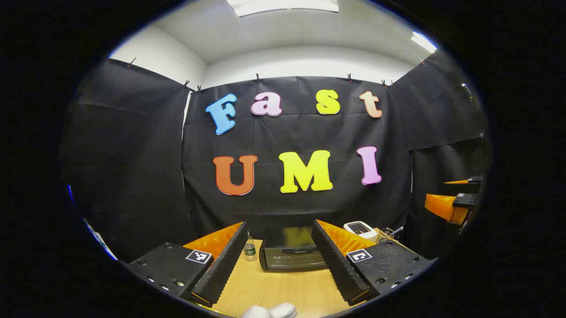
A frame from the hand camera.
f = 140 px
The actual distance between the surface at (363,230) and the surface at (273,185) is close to 601 millimeters.
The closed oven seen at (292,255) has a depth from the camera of 406 millimeters.
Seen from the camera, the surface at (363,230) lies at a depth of 495 millimeters.
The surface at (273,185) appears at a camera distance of 872 millimeters.
